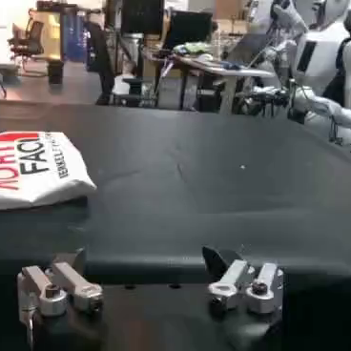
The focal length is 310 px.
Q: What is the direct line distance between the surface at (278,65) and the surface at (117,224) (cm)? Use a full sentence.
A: Taking depth into account, the surface at (278,65) and the surface at (117,224) are 211.4 centimeters apart.
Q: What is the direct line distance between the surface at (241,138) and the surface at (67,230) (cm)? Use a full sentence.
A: Taking depth into account, the surface at (241,138) and the surface at (67,230) are 45.7 centimeters apart.
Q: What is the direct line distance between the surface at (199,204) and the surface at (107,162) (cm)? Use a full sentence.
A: Taking depth into account, the surface at (199,204) and the surface at (107,162) are 16.6 centimeters apart.
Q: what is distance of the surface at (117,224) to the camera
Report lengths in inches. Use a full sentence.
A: The surface at (117,224) is at a depth of 12.9 inches.
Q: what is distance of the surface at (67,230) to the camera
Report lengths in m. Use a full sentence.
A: From the viewpoint of this photo, the surface at (67,230) is 0.305 meters away.
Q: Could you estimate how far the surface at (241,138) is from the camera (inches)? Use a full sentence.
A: The surface at (241,138) sits 26.4 inches from the camera.
